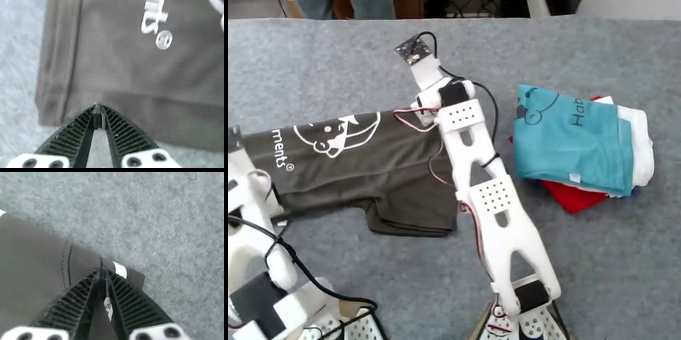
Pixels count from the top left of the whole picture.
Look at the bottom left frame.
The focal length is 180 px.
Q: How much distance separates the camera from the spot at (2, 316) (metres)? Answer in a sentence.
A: From the lens, the spot at (2, 316) is about 0.128 m away.
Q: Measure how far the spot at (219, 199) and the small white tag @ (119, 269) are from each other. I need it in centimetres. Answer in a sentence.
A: The small white tag @ (119, 269) lies at a distance from the spot at (219, 199) of about 9.9 cm.
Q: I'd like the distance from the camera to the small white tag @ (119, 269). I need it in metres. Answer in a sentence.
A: Measured from the camera, the small white tag @ (119, 269) is 0.131 m away.
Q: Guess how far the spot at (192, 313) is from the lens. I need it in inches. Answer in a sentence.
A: The range from the camera to the spot at (192, 313) is 5.7 in.
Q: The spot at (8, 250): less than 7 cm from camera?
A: no
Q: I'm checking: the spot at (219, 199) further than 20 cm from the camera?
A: no
